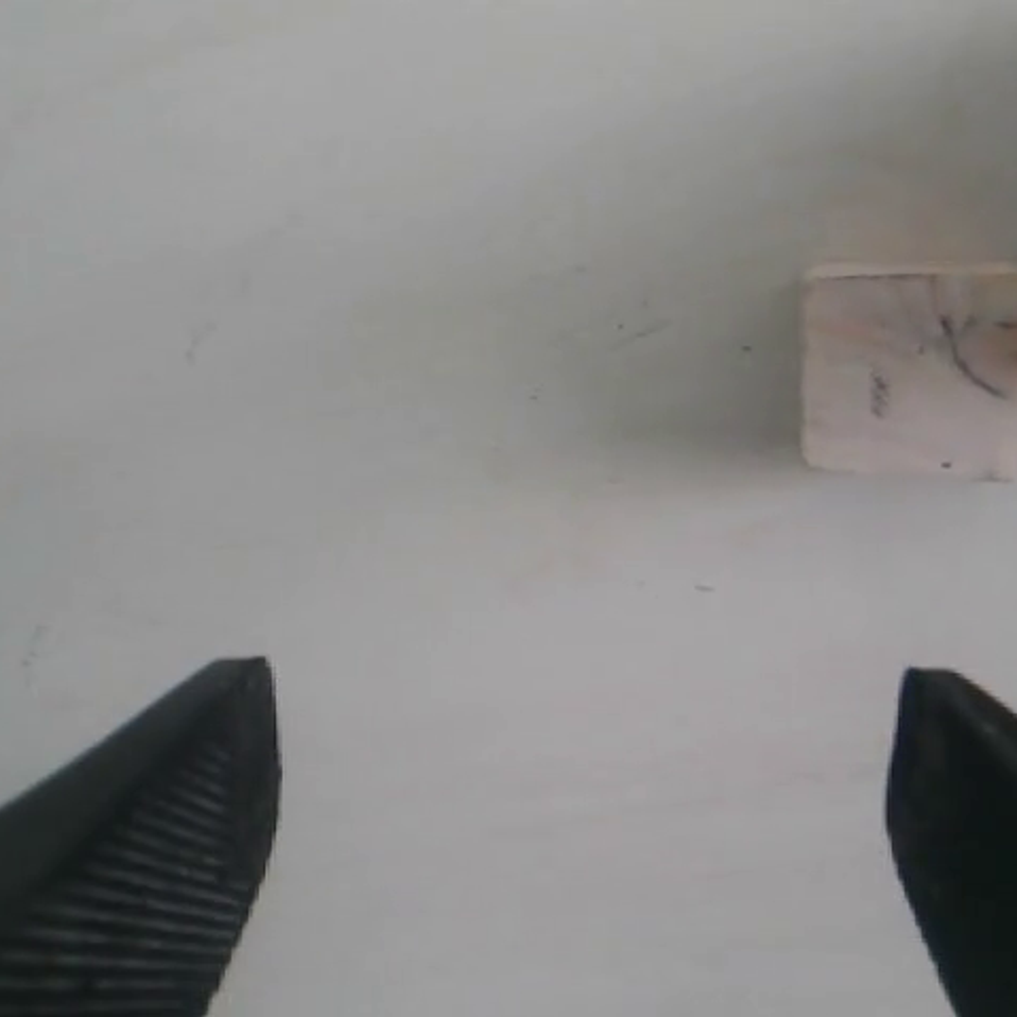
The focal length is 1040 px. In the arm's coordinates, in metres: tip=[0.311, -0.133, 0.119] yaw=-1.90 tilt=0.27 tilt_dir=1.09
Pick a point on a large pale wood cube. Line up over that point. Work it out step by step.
Large pale wood cube: at (916, 349)
Spot straight below the gripper: (745, 420)
Error right in the picture ≈ 0.035 m
Error up in the picture ≈ 0.027 m
Picture right, in the arm's axes = (cos(yaw), sin(yaw)) = (cos(-1.90), sin(-1.90)) = (-0.323, -0.946)
Picture up, in the arm's axes = (-sin(yaw), cos(yaw)) = (0.946, -0.323)
Move = error right × picture right + error up × picture up = 0.035 × (-0.323, -0.946) + 0.027 × (0.946, -0.323) = (0.014, -0.042) m
Target = tip + move = (0.311, -0.133) + (0.014, -0.042) = (0.325, -0.175) m
Length of the move = √(0.014² + (-0.042)²) = 0.044 m
Lined up already (within 0.02 m)? 0.044 ≥ 0.02, so no
